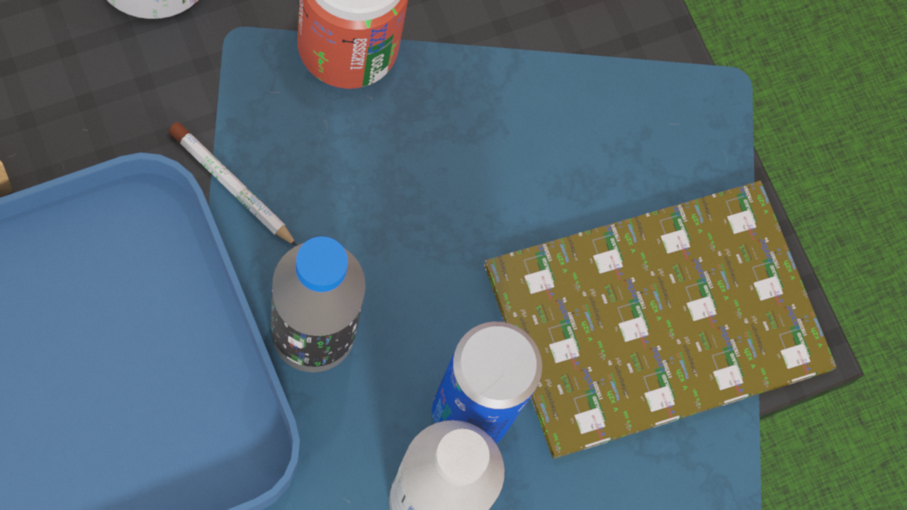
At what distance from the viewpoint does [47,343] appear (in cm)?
109.2

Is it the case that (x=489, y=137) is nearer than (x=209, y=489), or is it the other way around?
(x=209, y=489)

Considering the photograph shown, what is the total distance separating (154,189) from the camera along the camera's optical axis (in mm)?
1133

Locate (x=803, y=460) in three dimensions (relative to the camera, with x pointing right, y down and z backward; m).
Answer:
(0.398, 0.234, -1.900)

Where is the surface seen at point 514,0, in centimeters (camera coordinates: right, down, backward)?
(4.4, -18.4, -121.2)

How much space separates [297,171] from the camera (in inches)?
45.36

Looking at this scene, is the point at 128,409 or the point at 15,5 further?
the point at 15,5

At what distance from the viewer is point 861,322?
196.0cm

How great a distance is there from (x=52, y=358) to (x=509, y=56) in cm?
38.2

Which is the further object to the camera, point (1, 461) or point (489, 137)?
point (489, 137)

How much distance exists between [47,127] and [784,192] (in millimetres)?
1092

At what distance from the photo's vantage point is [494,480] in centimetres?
98.1

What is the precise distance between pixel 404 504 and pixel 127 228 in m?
0.275

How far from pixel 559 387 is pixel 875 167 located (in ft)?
3.374

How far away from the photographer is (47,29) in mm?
1164

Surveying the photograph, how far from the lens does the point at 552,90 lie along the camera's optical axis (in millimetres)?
1193

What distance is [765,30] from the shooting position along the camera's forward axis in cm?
206.6
